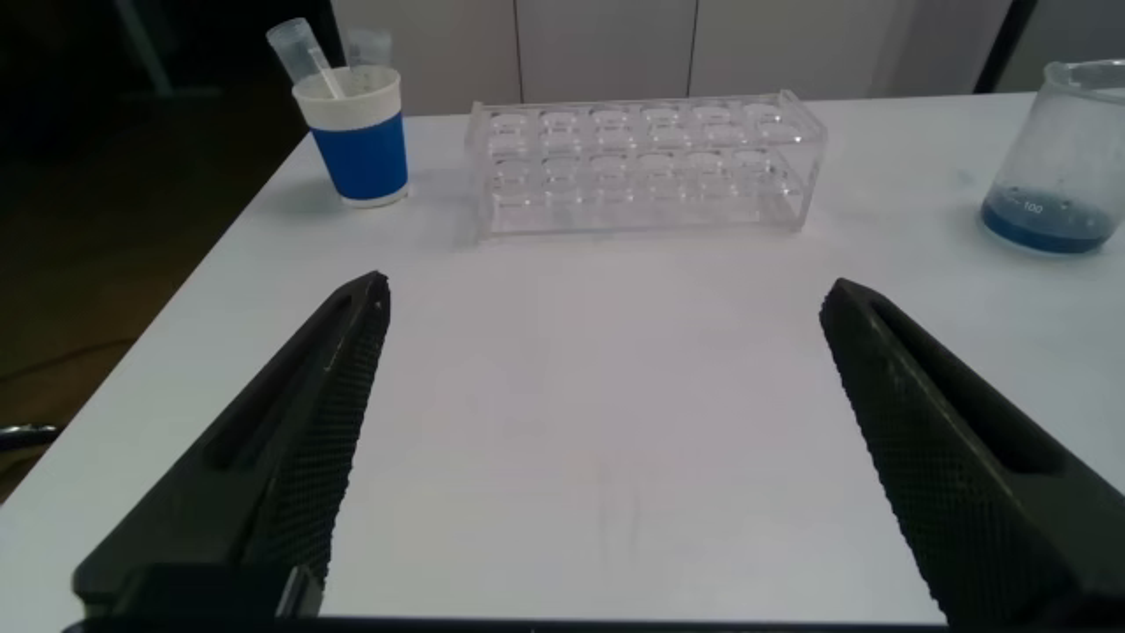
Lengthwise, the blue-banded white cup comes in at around 10 cm.
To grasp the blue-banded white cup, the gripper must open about 6 cm.
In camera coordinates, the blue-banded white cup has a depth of 41 cm.
